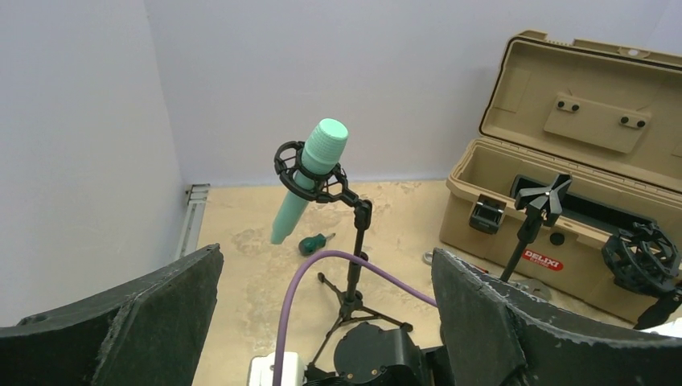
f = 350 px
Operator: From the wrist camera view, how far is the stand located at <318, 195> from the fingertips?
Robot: Roughly 10.8 in.
